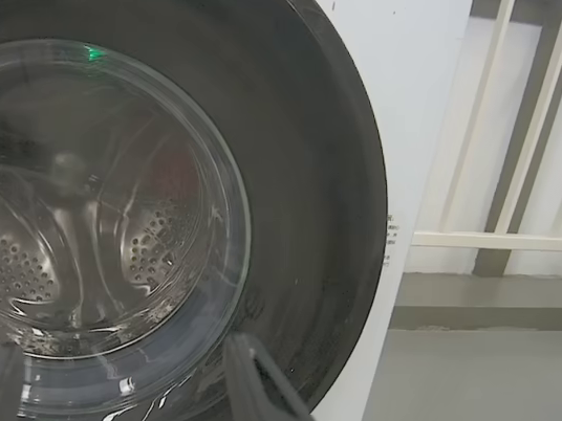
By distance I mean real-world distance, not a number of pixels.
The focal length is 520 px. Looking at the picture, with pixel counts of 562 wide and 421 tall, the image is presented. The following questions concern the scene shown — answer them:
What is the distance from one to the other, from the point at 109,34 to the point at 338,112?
14.9cm

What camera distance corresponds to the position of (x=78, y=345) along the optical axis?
1.293ft

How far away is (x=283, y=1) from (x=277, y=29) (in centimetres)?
1.5

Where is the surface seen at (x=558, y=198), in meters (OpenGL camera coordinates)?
(0.692, 0.024, -1.529)

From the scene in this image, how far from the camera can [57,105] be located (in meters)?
0.329

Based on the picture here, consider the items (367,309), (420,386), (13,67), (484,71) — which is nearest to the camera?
(13,67)

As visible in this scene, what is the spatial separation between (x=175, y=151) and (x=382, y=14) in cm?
16.6

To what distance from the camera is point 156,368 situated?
1.354 feet

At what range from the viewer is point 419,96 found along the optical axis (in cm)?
41.3

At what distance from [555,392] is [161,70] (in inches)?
44.42

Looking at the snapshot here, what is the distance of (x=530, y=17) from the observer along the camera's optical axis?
1381 millimetres

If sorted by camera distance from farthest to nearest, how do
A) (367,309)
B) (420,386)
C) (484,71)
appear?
(484,71) > (420,386) > (367,309)

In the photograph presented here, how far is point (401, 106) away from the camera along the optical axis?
41.0 cm

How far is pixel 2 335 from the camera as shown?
1.228 feet

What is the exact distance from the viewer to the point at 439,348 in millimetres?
1260

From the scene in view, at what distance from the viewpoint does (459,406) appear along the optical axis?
1.031m

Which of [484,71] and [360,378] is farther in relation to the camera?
[484,71]

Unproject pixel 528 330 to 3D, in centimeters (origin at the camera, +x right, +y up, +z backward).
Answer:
(59.8, -30.2, -142.7)

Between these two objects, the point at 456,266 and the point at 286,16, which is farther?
the point at 456,266

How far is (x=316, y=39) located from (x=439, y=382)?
0.950 m

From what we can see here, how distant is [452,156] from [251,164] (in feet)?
3.755

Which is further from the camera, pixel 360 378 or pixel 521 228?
pixel 521 228

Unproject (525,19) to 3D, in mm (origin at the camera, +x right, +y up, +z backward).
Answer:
(544, 434, -1378)
